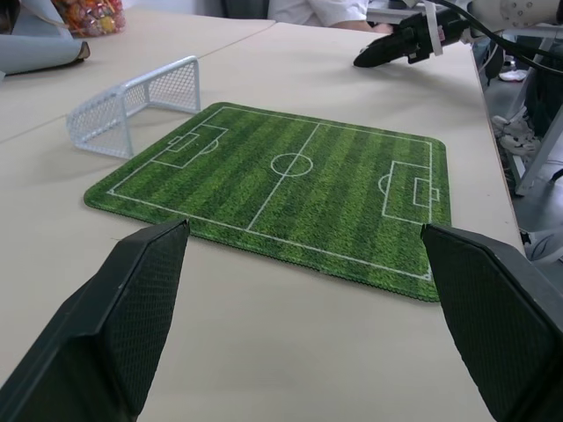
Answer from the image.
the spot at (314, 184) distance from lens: 25.1 cm
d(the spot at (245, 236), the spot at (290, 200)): 4.5 cm
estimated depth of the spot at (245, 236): 20.4 cm
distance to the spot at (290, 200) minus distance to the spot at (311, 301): 6.2 cm
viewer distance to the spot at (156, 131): 31.6 cm
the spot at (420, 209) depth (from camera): 22.9 cm
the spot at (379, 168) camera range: 27.1 cm
